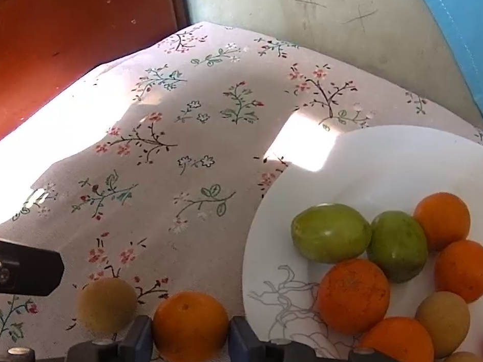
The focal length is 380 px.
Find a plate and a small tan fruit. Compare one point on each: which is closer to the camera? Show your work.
Plate: pixel (387, 158), depth ≈ 19.9 cm
Small tan fruit: pixel (107, 303), depth ≈ 16.7 cm
Depths: 16.7 < 19.9
Closer to the camera: small tan fruit
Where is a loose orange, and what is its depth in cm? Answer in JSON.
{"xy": [190, 327], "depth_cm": 13.2}
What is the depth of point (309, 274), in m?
0.171
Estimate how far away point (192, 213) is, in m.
0.212
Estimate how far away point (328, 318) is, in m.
0.146
